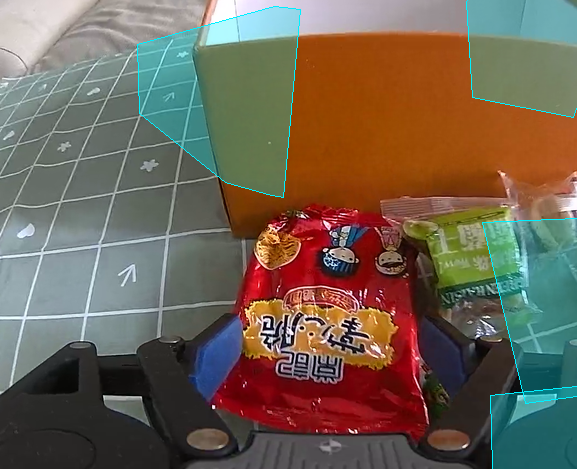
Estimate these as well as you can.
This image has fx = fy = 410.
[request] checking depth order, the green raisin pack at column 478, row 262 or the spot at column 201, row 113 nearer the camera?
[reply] the green raisin pack at column 478, row 262
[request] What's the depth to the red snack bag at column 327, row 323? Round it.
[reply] 0.17 m
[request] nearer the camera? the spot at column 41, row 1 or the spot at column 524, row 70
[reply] the spot at column 524, row 70
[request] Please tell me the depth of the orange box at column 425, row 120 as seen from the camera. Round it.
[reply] 0.18 m
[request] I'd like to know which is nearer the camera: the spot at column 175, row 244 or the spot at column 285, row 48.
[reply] the spot at column 285, row 48
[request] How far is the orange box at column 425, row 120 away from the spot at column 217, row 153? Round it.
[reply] 0.10 m
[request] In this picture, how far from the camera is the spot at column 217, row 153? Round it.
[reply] 0.19 m
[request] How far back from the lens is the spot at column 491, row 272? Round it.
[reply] 0.16 m
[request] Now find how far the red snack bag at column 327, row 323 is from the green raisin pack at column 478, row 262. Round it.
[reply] 0.07 m
